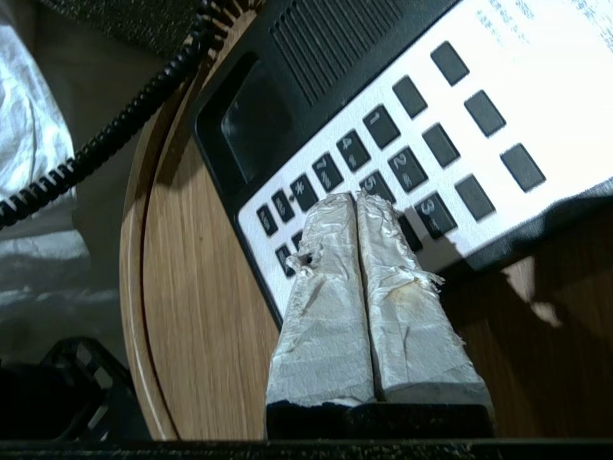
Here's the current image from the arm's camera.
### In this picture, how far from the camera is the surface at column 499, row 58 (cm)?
About 13.3cm from the camera.

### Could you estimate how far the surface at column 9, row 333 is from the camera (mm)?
It's roughly 511mm from the lens.

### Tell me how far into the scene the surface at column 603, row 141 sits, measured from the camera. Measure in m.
0.117m.

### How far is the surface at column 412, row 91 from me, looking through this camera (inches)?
Approximately 5.9in.

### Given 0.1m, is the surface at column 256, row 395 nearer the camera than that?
no

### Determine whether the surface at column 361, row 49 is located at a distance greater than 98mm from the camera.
yes

